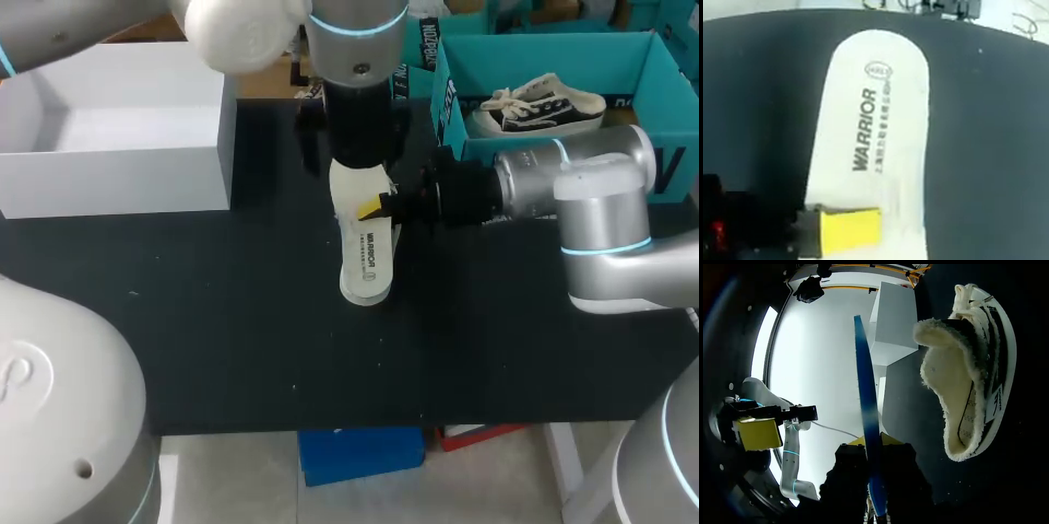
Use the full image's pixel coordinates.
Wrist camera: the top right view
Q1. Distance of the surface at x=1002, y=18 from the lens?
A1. 98.0 centimetres

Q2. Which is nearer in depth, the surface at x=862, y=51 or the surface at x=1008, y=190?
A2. The surface at x=862, y=51

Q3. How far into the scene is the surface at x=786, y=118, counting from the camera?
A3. 33.5 centimetres

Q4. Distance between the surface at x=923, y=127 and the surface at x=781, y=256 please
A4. 27.8 centimetres

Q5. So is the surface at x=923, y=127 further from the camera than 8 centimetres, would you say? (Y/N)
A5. Y

